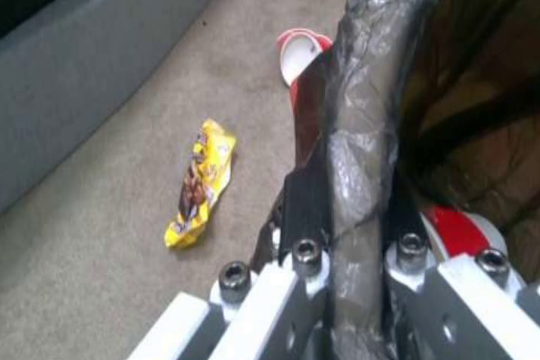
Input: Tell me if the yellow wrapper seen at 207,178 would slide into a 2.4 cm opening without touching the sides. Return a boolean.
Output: false
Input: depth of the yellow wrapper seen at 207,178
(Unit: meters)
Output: about 0.597 m
